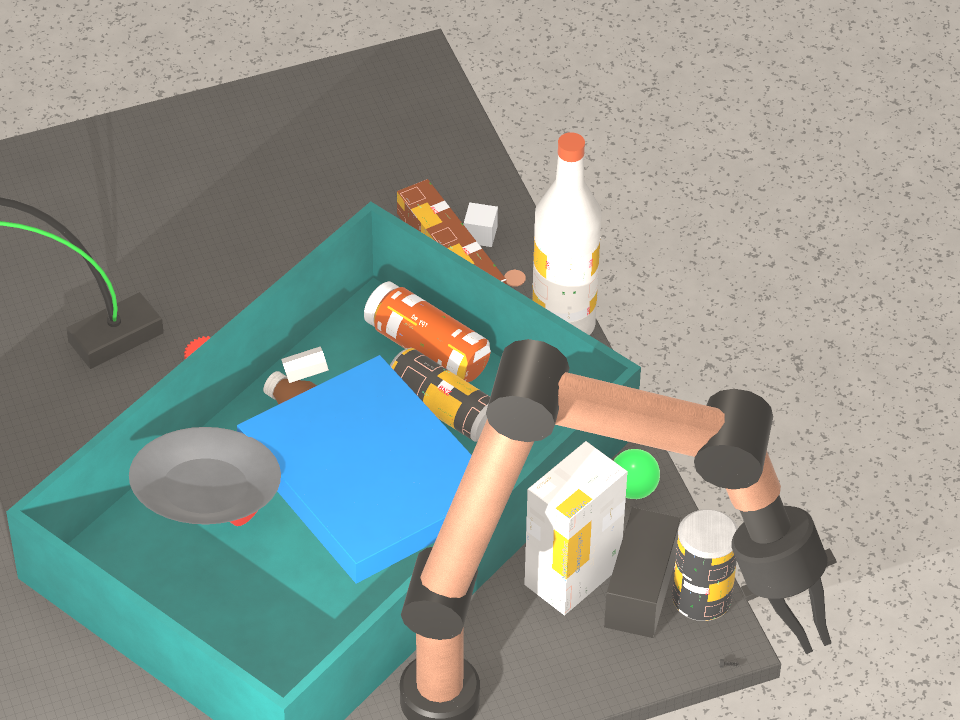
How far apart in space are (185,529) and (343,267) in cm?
38.6

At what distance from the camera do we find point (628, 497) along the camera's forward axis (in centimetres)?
344.4

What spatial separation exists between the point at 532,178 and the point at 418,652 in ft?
6.469

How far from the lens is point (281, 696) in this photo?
10.766ft

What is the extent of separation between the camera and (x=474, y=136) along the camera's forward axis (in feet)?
12.593

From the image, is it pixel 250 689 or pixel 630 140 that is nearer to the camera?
pixel 250 689

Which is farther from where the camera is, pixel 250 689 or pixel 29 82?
pixel 29 82

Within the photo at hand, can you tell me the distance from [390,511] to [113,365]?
0.448 meters

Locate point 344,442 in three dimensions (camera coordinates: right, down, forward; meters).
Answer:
(-0.150, 0.091, 3.397)

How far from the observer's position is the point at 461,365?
3.528 meters

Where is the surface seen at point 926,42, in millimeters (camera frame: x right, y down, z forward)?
(770, -548, 5287)

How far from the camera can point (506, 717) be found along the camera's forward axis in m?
3.270

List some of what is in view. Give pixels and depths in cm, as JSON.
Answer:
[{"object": "can", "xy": [443, 392], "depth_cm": 349.6}, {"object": "block", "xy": [642, 572], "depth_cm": 331.7}]

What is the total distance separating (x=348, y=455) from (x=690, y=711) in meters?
1.159

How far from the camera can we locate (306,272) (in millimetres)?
3538

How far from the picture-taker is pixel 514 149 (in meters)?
5.109

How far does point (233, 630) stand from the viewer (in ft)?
10.949

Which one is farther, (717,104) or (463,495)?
(717,104)
